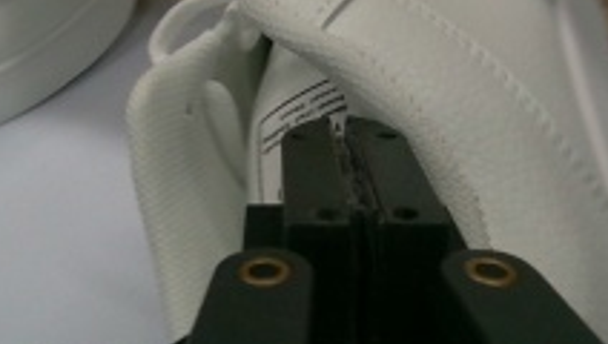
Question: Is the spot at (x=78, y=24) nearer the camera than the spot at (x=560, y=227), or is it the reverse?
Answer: the spot at (x=560, y=227)

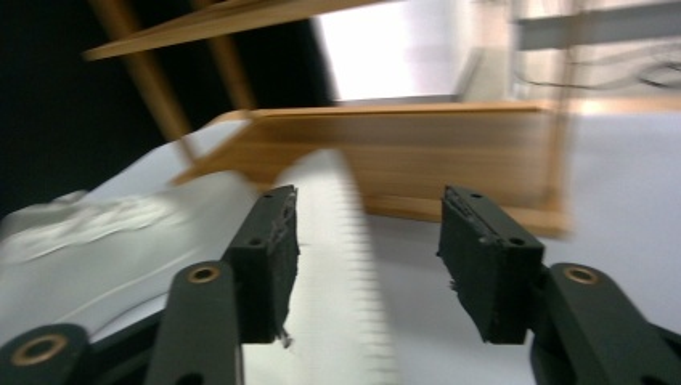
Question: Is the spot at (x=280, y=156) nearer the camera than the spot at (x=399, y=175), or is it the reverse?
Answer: the spot at (x=399, y=175)

